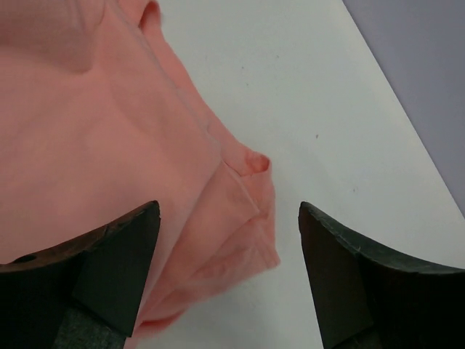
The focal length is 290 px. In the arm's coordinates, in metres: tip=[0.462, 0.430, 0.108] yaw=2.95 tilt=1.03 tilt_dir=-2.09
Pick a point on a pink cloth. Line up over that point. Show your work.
Pink cloth: at (100, 68)
Going straight down, the gripper lands at: (194, 205)
Gap right in the picture ~ -0.062 m
Gap up in the picture ~ 0.083 m
Picture right, in the arm's axes = (cos(yaw), sin(yaw)) = (cos(2.95), sin(2.95)) = (-0.982, 0.190)
Picture up, in the arm's axes = (-sin(yaw), cos(yaw)) = (-0.190, -0.982)
Move = gap right * picture right + gap up * picture up = -0.062 * (-0.982, 0.190) + 0.083 * (-0.190, -0.982) = (0.045, -0.093) m
Goal = tip + move = (0.462, 0.430) + (0.045, -0.093) = (0.507, 0.337) m
Length of the move = sqrt(0.045**2 + (-0.093)**2) = 0.103 m
Lined up before the move (within 0.02 m)? 0.103 >= 0.02, so no
